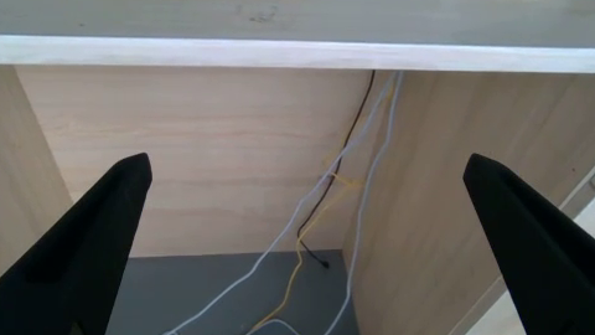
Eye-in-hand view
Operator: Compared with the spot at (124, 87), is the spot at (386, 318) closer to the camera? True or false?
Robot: false
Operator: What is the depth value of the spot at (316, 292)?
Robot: 111.9 cm
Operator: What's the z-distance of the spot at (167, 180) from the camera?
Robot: 95.4 cm
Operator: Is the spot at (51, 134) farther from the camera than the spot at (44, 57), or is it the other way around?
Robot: the spot at (51, 134)
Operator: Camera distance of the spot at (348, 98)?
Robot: 84.3 cm
